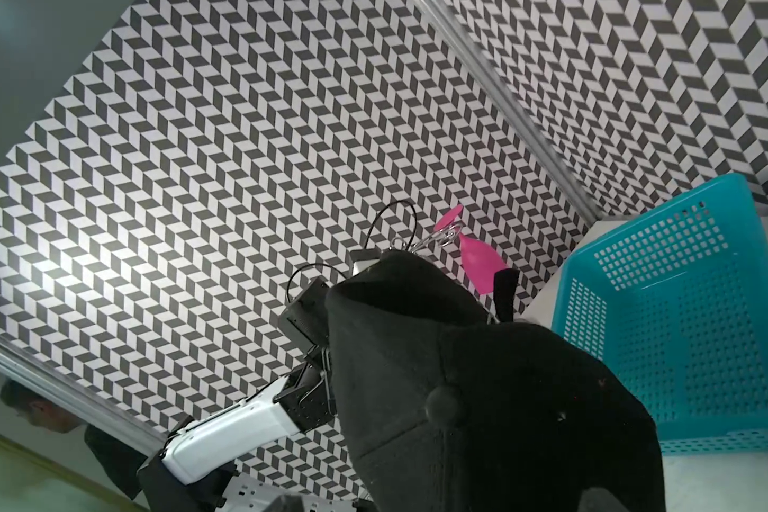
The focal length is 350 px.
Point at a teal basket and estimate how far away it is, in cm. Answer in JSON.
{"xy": [671, 298], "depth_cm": 54.6}
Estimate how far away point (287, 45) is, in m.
0.65
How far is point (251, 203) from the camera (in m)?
0.69
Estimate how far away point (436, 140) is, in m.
0.75
